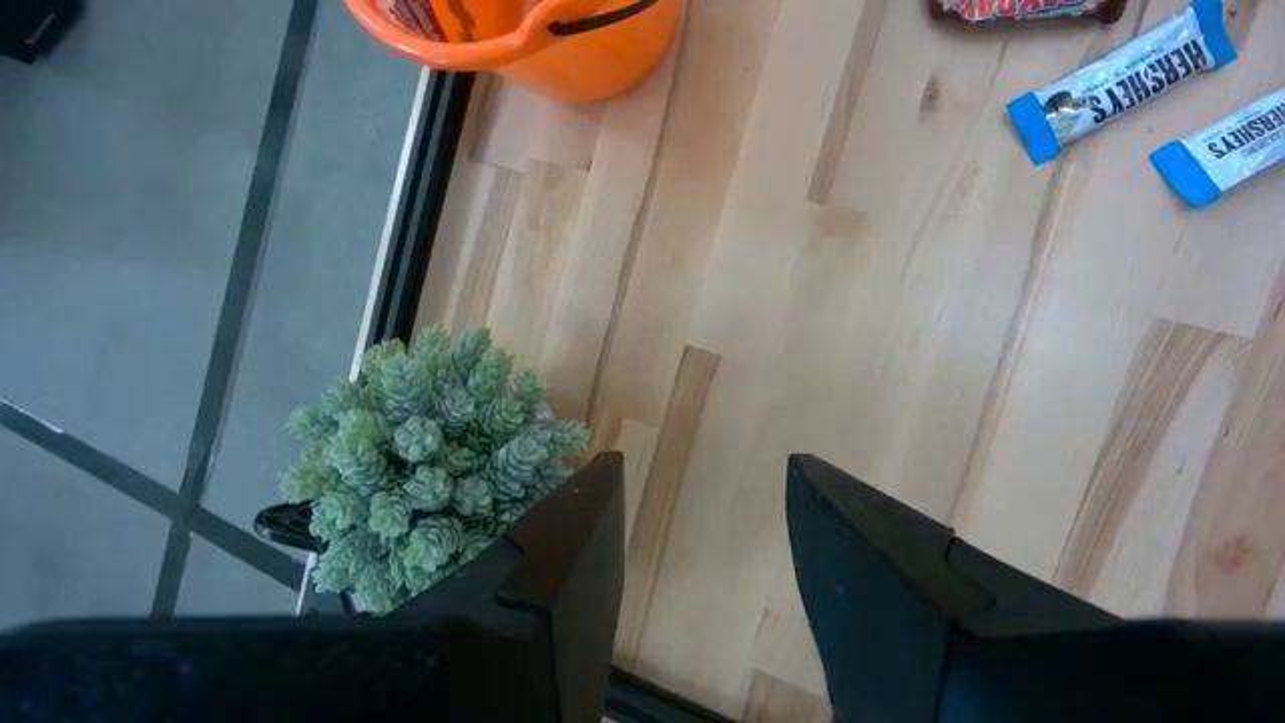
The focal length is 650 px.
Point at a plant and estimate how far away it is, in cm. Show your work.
Location: (438, 448)
Edge pixels: (319, 537), (521, 372)
Span in the image = √((521 - 319)² + (537 - 372)²) = 261 px
True span ≈ 12.3 cm
Depth = focal length × true span / span in the image = 650 × 12.3 / 261 = 30.6 cm
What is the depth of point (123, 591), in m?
1.709
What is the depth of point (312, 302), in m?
1.503
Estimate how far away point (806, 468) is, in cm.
9.9
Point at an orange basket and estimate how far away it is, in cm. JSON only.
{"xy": [525, 39], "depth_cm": 25.9}
